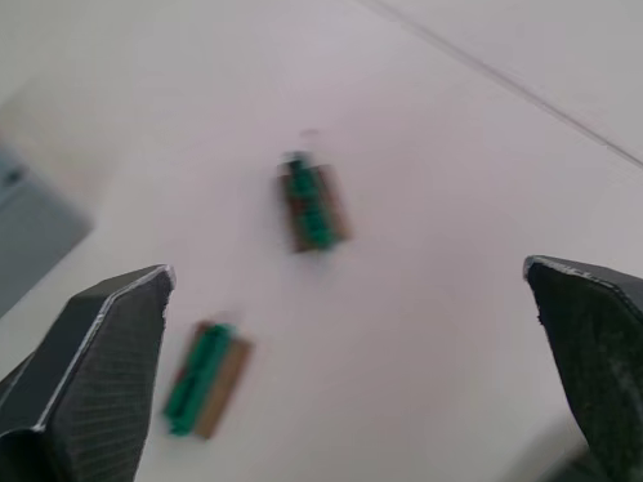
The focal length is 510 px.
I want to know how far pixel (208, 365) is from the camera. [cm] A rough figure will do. It's about 19 cm away.
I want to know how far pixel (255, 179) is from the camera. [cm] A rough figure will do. It's about 22 cm away.
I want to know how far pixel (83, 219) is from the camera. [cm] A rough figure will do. It's about 22 cm away.
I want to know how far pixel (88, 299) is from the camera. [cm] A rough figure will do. It's about 7 cm away.
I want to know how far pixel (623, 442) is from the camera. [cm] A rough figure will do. It's about 7 cm away.
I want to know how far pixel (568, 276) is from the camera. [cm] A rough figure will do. It's about 9 cm away.
